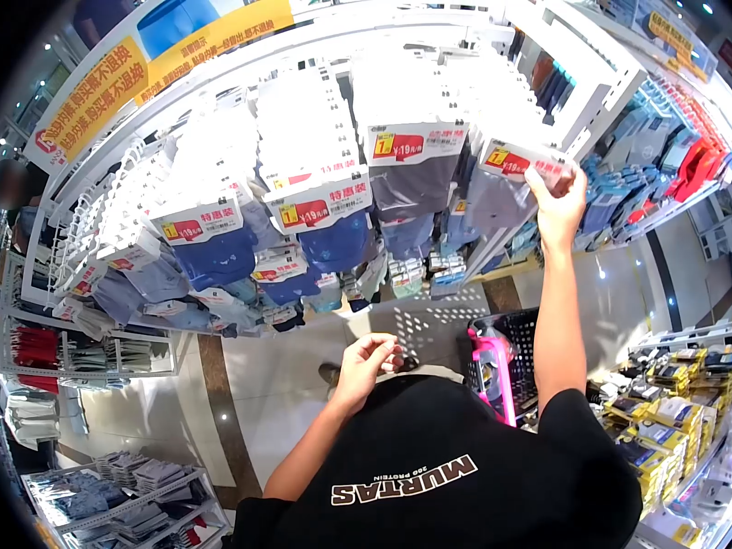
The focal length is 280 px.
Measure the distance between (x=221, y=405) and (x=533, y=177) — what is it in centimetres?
212.1

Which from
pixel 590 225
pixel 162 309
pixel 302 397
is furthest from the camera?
pixel 302 397

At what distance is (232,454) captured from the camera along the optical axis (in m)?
1.546

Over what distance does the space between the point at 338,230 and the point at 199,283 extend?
0.243m

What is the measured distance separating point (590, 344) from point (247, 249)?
2.165m

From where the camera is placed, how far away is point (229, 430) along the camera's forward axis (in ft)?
5.251

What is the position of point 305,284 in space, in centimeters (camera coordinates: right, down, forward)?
(-13.7, 2.0, 62.1)

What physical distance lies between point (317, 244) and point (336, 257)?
0.117 ft

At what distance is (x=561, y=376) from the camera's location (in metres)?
0.329

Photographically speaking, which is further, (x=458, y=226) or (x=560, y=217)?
(x=458, y=226)

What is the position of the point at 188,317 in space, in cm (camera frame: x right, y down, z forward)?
(-53.5, 11.5, 70.7)

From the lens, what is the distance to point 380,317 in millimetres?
1596

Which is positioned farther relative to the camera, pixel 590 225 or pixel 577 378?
pixel 590 225

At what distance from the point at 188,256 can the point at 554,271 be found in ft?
1.729

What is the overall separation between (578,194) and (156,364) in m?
2.533

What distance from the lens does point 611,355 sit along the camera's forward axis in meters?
1.421

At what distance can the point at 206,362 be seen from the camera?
1.759 meters

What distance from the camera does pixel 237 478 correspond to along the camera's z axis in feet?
4.911

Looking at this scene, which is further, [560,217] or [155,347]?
[155,347]

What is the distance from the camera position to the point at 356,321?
1610 mm

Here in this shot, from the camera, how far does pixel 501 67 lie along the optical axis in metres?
0.329

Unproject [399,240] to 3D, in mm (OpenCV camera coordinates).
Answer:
(79, -79, 655)

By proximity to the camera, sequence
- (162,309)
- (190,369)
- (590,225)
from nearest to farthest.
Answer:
(162,309)
(590,225)
(190,369)
